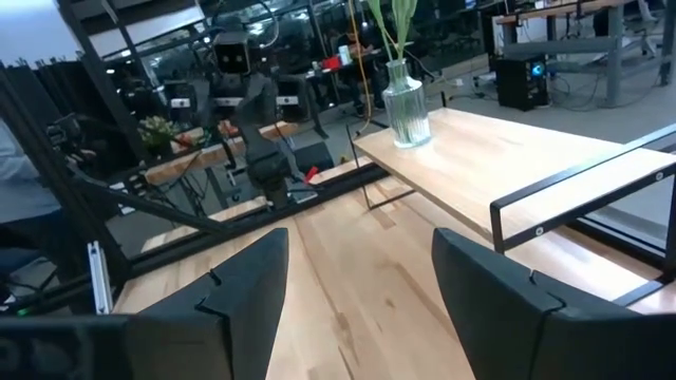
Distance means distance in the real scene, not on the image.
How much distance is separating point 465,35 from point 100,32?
439.3 cm

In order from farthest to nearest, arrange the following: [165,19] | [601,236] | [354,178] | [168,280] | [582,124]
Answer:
[165,19] > [582,124] > [354,178] > [168,280] > [601,236]

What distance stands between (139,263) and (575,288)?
2.713 ft

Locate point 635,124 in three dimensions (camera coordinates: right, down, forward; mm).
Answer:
(2055, -433, 2332)

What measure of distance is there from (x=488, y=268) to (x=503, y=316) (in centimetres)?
1.0

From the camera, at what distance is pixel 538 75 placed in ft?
9.902

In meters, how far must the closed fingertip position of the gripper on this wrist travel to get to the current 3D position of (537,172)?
0.319

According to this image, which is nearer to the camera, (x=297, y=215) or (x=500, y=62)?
(x=297, y=215)

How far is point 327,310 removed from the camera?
18.53 inches

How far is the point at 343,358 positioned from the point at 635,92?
354.8 cm

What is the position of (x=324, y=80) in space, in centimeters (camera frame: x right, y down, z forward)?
(-12.9, -119.7, 386.3)

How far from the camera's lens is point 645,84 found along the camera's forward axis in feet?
9.336

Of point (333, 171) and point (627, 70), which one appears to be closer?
point (333, 171)

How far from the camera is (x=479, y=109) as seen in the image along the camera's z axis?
3.494 m

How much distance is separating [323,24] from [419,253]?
4138 mm

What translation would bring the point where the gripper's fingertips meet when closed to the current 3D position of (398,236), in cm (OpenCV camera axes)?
(9.4, 6.5, 46.8)

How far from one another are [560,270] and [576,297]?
428 mm

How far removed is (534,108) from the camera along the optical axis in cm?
312.1

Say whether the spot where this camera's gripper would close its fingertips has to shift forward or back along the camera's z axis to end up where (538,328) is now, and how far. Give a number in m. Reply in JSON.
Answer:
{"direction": "back", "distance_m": 0.049}

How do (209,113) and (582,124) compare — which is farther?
(582,124)

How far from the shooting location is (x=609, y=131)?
2346 mm

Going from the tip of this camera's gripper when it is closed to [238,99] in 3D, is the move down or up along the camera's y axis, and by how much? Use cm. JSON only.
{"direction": "up", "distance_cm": 13.7}

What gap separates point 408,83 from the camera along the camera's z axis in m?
0.499

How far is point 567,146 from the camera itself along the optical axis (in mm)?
387

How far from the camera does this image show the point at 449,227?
0.561 metres

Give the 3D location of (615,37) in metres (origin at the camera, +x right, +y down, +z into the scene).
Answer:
(2.078, -1.114, 2.529)

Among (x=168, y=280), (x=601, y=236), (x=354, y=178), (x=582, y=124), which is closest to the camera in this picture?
(x=601, y=236)
